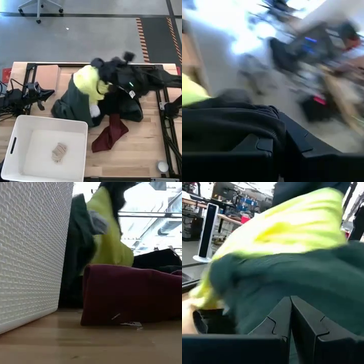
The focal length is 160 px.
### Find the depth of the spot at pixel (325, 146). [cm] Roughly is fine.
6 cm.

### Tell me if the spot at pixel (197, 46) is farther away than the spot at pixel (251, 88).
Nope.

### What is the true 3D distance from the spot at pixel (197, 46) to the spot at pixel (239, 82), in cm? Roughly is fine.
69 cm.

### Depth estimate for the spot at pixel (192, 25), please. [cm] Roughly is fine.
202 cm.

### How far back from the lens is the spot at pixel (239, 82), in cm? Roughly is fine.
222 cm.

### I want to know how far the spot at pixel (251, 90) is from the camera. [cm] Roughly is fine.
232 cm.

